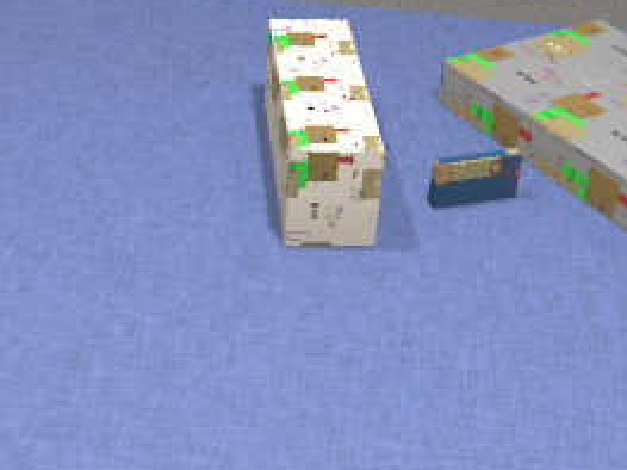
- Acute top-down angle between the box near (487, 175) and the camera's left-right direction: 20°
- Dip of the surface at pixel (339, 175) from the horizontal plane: 90°
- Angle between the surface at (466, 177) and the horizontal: 90°
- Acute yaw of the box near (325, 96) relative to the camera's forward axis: 8°
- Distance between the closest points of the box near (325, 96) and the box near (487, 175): 3.7 centimeters
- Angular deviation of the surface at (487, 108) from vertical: 0°
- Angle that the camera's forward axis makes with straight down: 56°
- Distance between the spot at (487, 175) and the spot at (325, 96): 10.4 centimeters
